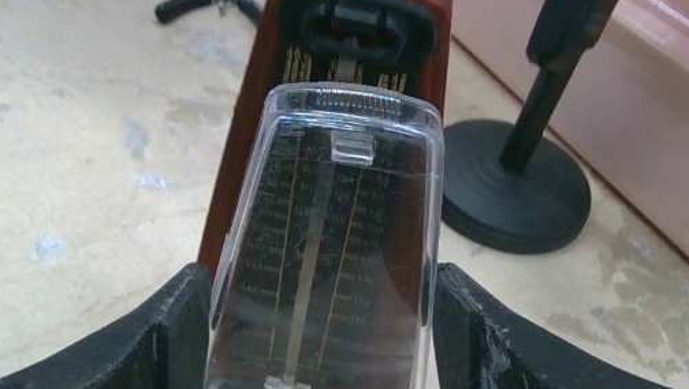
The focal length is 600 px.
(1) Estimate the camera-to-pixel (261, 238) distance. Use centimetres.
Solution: 13.0 cm
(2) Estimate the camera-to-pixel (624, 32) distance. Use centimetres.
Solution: 33.7 cm
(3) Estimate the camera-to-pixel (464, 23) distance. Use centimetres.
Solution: 48.0 cm
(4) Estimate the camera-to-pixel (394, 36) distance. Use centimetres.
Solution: 12.1 cm
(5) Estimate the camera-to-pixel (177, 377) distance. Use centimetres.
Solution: 10.4 cm
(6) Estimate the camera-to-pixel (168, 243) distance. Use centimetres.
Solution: 31.4 cm
